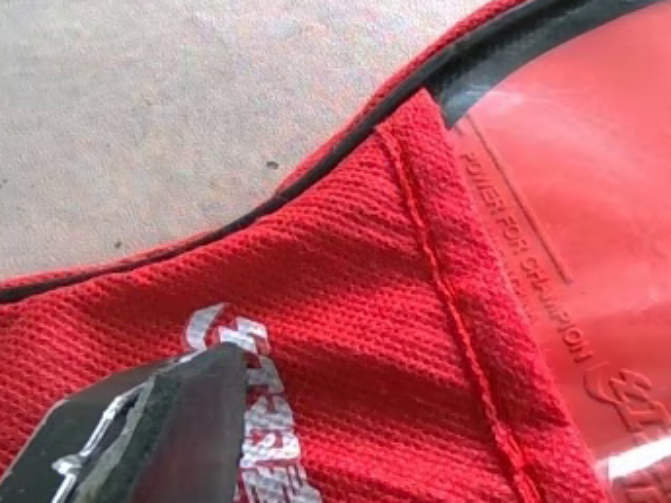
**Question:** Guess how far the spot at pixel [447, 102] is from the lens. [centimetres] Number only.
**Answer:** 12.3

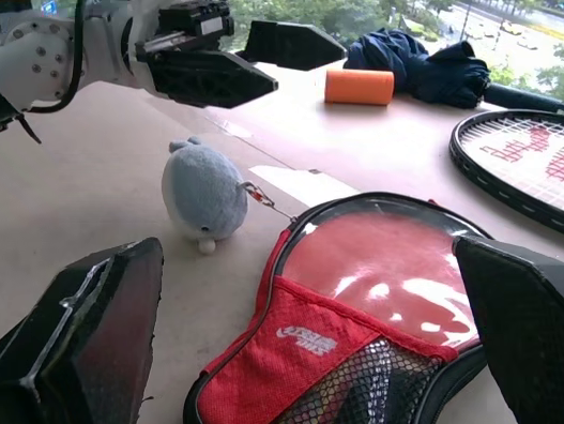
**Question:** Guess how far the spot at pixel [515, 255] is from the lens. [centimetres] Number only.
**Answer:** 8.1

